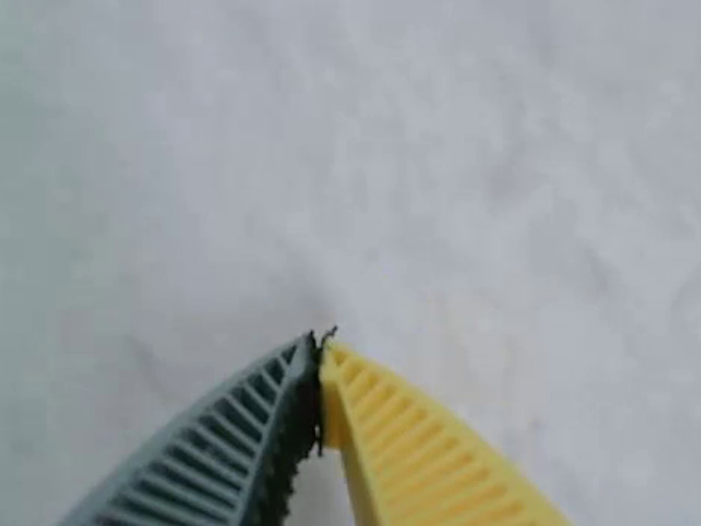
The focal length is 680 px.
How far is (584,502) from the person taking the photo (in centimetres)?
15.2

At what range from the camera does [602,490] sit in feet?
0.496

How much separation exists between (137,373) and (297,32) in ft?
0.328

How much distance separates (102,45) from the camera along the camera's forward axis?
193 mm

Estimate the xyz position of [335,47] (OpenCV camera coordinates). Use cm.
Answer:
(-0.4, -5.8, 18.0)

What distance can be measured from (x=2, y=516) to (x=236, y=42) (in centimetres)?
14.0

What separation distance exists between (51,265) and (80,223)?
14mm

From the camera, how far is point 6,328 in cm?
18.9

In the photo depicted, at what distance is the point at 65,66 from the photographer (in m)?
0.194

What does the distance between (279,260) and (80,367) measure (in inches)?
2.39

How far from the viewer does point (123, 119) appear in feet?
0.617

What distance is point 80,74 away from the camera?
0.193 m

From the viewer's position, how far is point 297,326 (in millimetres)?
171

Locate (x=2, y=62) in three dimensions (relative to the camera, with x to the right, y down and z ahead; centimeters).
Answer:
(-10.1, -5.8, 19.8)

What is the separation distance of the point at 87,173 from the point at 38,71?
0.035 m

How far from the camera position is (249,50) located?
184 millimetres

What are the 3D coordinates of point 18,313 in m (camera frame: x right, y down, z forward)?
(-0.091, 0.014, 0.189)
